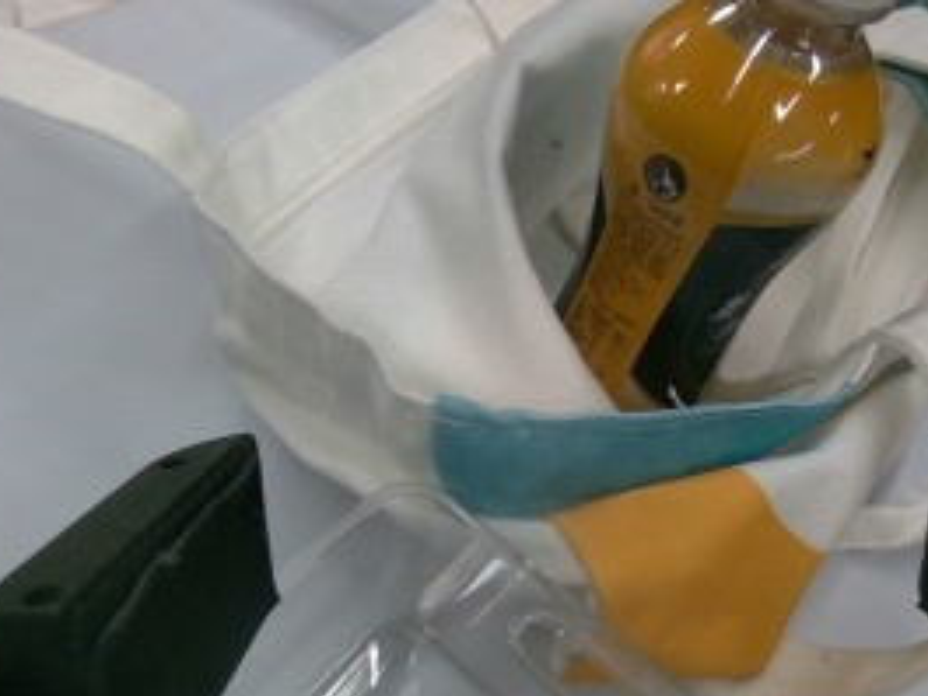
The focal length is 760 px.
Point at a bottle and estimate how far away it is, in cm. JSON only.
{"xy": [747, 110], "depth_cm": 14.5}
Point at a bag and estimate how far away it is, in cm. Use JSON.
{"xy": [390, 201], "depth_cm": 21.6}
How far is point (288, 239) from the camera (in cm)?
24.5
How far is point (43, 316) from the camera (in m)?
0.243
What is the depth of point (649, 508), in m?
0.149
